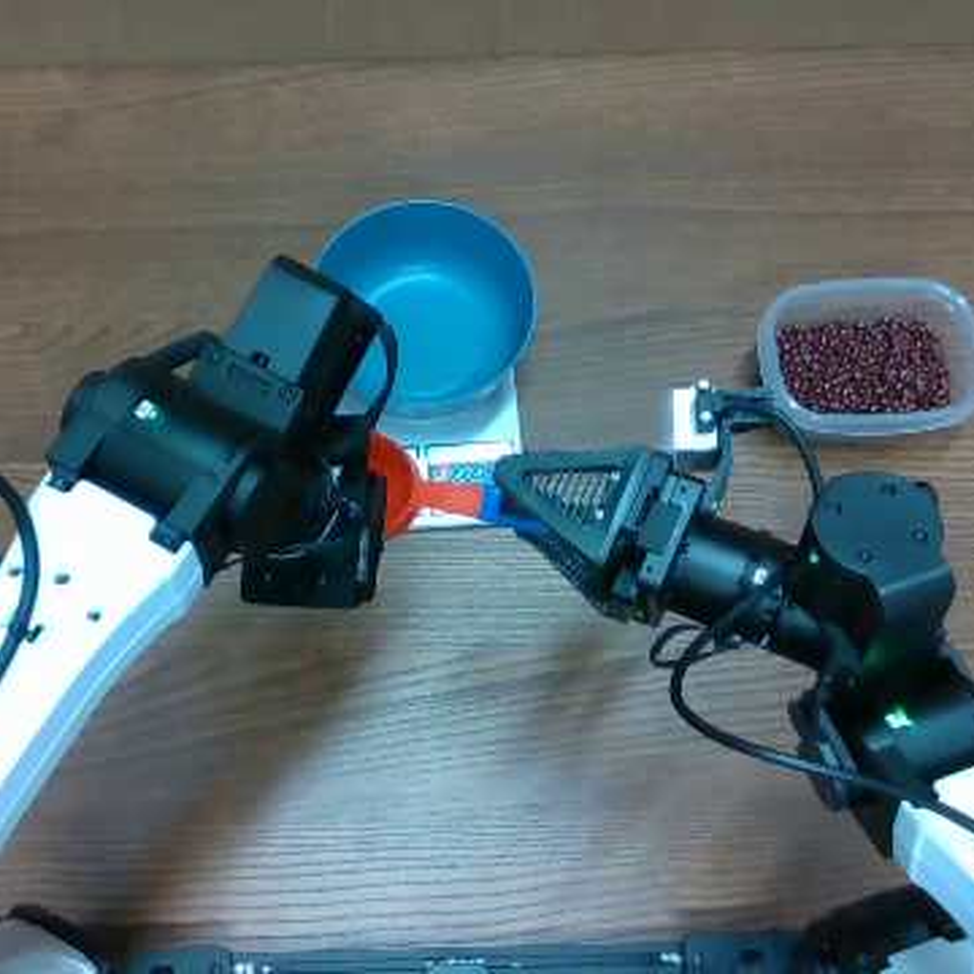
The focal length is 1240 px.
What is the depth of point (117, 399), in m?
0.47
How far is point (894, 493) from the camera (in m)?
0.56
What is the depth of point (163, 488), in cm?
45.8
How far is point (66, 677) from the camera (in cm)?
43.2
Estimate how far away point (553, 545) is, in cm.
72.7
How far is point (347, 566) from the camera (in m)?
0.63
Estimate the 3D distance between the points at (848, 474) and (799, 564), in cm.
4.9
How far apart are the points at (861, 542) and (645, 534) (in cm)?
18.0
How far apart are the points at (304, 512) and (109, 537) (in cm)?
14.6
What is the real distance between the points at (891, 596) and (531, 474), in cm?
18.7
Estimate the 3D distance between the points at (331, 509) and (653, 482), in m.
0.16
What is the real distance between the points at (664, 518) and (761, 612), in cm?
6.8
